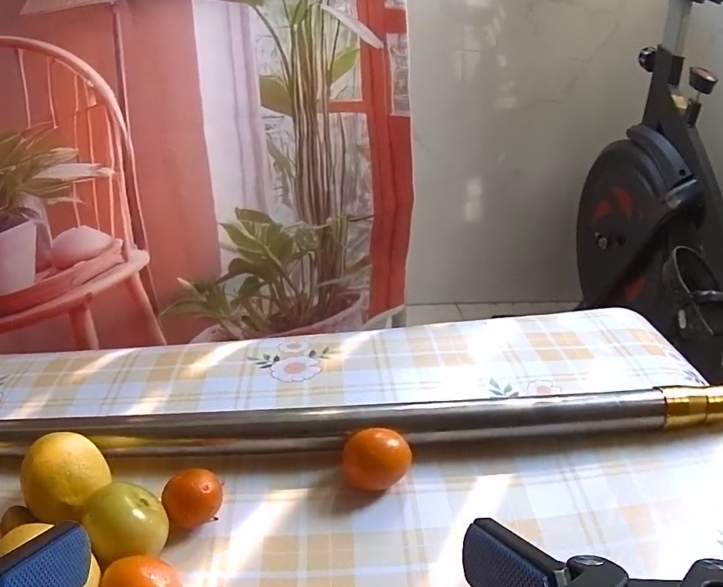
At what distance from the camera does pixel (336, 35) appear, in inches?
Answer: 33.0in
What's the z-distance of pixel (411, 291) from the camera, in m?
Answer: 1.503m
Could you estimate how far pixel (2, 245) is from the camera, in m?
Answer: 0.619m
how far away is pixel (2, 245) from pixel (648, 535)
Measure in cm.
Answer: 73.0cm
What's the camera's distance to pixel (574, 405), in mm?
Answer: 353mm
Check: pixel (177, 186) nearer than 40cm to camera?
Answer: No
